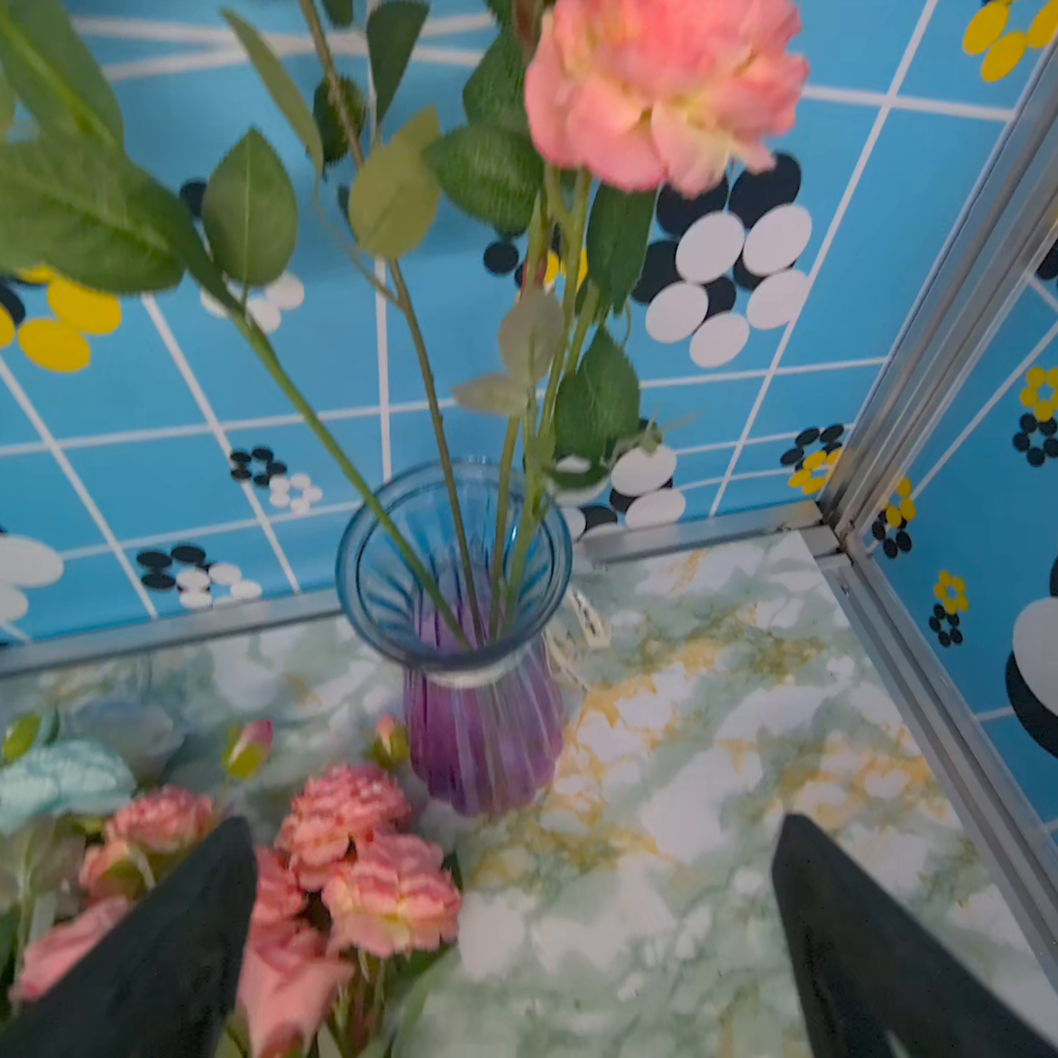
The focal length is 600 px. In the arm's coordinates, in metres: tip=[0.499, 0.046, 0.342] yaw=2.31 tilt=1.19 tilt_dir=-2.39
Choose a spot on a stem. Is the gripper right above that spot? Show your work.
Stem: at (383, 519)
Where the gripper would land: (516, 1017)
Offset right in the picture ≈ -0.054 m
Offset up in the picture ≈ 0.151 m
Picture right, in the arm's axes = (cos(yaw), sin(yaw)) = (cos(2.31), sin(2.31)) = (-0.674, 0.739)
Picture up, in the arm's axes = (-sin(yaw), cos(yaw)) = (-0.739, -0.674)
Move = offset right × picture right + offset up × picture up = -0.054 × (-0.674, 0.739) + 0.151 × (-0.739, -0.674) = (-0.075, -0.142) m
Target = tip + move = (0.499, 0.046) + (-0.075, -0.142) = (0.424, -0.096) m
Length of the move = √((-0.075)² + (-0.142)²) = 0.161 m
Lined up (within 0.02 m)? 0.161 ≥ 0.02, so no
